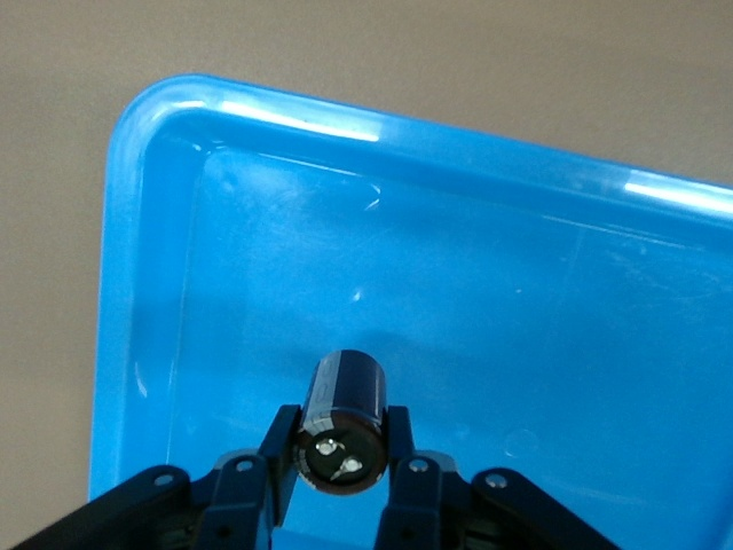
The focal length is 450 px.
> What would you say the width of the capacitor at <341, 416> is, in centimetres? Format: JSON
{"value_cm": 2.6}
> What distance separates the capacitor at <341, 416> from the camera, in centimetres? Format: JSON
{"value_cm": 13.2}
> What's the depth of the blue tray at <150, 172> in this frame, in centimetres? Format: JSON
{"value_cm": 16.9}
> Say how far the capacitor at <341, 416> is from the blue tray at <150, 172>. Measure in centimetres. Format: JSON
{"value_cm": 11.7}
